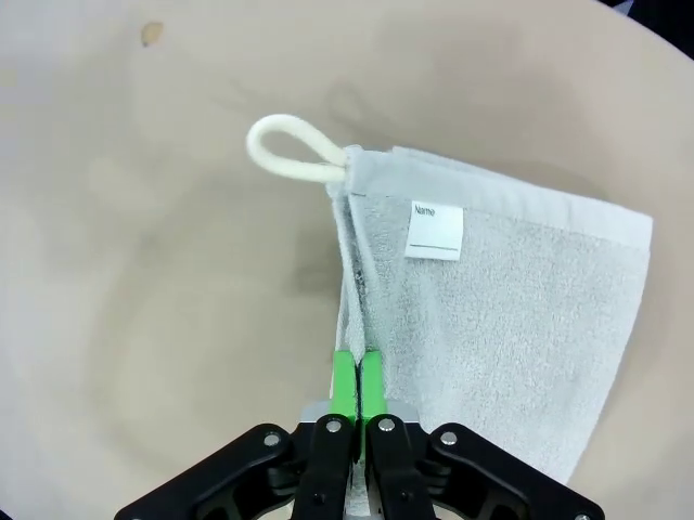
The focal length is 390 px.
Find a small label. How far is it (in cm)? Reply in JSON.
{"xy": [435, 231], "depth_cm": 17.2}
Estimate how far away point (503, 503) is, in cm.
7.9
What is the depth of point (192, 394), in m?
0.221
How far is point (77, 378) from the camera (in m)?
0.227
